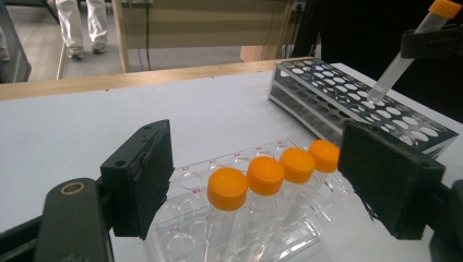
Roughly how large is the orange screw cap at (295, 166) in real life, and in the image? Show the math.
Actual span ≈ 2.1 cm
Endpoints: (288, 181), (303, 150)
Span in pixels = √((303 − 288)² + (181 − 150)²) = 34 px
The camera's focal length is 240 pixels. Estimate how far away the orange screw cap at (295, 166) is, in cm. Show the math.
Distance from the camera = focal length × actual span / span in pixels = 240 × 2.1 / 34 = 14.8 cm
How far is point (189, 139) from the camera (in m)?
0.331
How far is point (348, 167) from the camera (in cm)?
9.5
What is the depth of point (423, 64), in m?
1.007
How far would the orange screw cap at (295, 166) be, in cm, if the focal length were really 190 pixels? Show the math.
Distance from the camera = focal length × actual span / span in pixels = 190 × 2.1 / 34 = 11.7 cm
